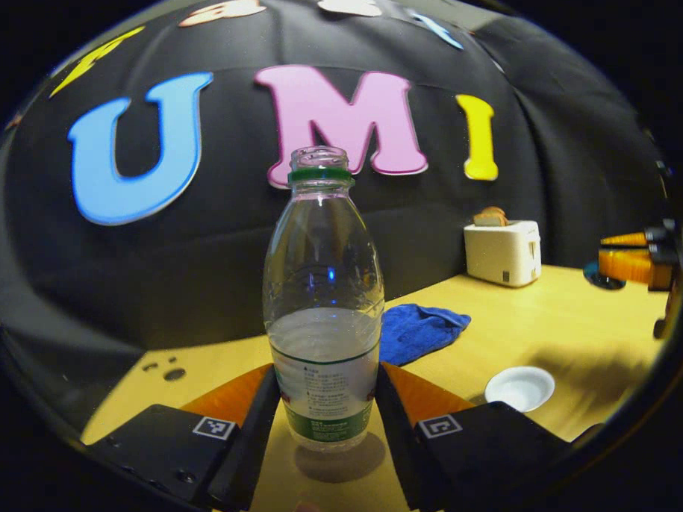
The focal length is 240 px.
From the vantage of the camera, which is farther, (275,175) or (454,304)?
(454,304)

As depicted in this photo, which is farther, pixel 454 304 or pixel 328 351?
pixel 454 304

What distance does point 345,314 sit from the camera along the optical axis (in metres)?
0.094

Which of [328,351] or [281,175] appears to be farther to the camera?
[281,175]

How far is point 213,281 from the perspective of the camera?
1.355 feet

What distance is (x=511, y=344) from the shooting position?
296 mm

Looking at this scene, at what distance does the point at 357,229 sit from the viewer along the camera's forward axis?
0.327ft

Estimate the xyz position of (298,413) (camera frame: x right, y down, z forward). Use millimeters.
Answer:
(-22, 98, 105)

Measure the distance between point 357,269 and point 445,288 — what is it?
1.960ft

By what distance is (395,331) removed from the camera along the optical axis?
0.410m

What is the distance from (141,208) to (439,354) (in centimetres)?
58.5

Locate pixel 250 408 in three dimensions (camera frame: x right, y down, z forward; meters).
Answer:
(-0.038, 0.076, 0.079)

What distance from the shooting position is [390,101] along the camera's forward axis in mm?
429

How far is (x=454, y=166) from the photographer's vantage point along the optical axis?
540 millimetres

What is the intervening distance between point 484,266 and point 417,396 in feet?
2.021

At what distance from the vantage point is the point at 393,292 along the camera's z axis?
1.932 feet

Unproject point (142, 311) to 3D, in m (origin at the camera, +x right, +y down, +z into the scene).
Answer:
(-0.422, 0.137, 0.373)

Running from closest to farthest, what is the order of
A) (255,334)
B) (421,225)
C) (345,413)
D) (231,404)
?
(231,404) < (345,413) < (255,334) < (421,225)

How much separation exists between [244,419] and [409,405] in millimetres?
70

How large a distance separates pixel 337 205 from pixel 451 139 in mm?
604

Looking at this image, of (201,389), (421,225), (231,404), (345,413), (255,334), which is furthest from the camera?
(421,225)

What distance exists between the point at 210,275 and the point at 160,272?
108 millimetres

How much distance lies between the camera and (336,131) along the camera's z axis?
0.408 meters
